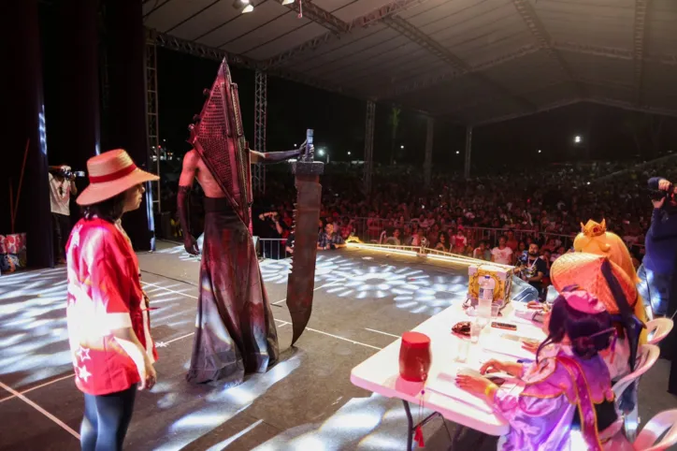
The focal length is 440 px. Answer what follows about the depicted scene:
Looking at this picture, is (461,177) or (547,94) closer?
(547,94)

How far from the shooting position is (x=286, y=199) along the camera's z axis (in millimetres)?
13094

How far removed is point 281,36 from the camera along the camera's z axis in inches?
379

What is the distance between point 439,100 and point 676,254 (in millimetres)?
13533

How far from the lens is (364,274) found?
637 cm

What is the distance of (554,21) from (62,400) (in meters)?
10.9

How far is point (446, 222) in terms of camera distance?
10.0 meters

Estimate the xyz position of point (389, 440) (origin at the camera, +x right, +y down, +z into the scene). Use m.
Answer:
(0.29, 1.22, 2.51)

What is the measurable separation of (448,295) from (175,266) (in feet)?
13.3

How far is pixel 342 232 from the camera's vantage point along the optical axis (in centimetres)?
1031

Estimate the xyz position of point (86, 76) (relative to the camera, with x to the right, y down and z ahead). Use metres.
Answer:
(-4.19, -2.48, 7.37)

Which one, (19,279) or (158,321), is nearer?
(158,321)

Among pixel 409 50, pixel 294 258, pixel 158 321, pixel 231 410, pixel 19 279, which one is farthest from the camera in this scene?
pixel 409 50

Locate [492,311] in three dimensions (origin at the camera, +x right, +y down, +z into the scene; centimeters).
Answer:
(96, 53, 277)

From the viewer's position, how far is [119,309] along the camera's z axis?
1.76 metres

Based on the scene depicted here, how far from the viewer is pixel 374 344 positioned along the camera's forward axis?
3898 mm

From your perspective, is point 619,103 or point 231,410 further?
point 619,103

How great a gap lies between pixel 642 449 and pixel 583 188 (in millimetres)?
17366

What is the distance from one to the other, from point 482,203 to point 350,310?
1001cm

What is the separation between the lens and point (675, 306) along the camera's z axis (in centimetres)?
344

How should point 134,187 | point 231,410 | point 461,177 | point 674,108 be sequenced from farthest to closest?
1. point 461,177
2. point 674,108
3. point 231,410
4. point 134,187

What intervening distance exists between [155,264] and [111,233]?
541 centimetres

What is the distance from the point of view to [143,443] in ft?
8.02
